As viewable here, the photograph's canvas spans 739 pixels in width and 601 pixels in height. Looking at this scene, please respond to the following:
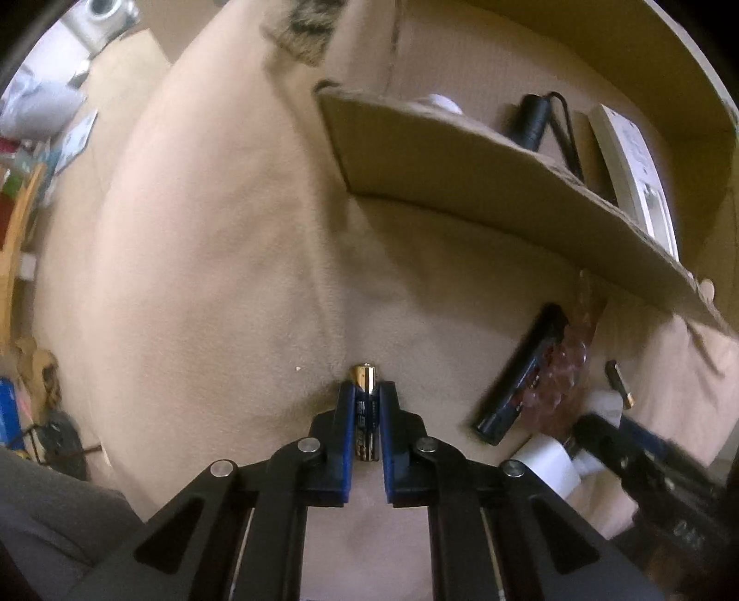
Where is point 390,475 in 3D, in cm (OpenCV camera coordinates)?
(0.6, 4.2, 6.6)

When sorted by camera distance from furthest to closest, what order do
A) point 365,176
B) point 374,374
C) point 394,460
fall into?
point 374,374 > point 365,176 > point 394,460

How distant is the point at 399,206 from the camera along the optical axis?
122 mm

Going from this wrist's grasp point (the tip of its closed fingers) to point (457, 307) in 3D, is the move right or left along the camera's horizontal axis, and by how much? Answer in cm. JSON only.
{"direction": "right", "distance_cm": 4.1}

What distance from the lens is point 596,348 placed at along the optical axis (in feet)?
0.418

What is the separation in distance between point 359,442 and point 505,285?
0.319 ft

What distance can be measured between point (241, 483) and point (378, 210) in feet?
0.380

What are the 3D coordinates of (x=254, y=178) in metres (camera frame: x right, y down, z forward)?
(-0.054, -0.065, 0.119)

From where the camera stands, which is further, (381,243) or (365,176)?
(381,243)

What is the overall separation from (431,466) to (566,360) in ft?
0.348

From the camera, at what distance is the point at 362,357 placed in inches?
4.63

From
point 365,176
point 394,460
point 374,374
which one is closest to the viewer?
point 394,460

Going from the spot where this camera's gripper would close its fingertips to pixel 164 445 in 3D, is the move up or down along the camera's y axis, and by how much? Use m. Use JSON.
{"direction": "down", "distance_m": 0.033}

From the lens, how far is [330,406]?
11.6 cm

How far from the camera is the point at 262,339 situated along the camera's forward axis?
0.115m

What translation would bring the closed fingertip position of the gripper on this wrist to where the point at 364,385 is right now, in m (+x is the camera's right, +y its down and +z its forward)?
(-0.001, -0.006, -0.016)

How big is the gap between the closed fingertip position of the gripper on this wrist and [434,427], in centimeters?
3.7

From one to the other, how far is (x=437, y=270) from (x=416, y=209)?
30 millimetres

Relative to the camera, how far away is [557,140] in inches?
4.84

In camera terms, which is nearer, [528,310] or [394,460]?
[394,460]

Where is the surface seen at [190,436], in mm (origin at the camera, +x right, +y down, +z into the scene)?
(-85, 60, 110)

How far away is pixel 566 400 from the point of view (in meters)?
0.123

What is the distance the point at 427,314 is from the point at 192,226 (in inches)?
4.69

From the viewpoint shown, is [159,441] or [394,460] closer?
[394,460]

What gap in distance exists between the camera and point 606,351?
12.8 centimetres

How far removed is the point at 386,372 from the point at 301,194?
3.44 inches

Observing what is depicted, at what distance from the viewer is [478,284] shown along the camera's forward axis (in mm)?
123
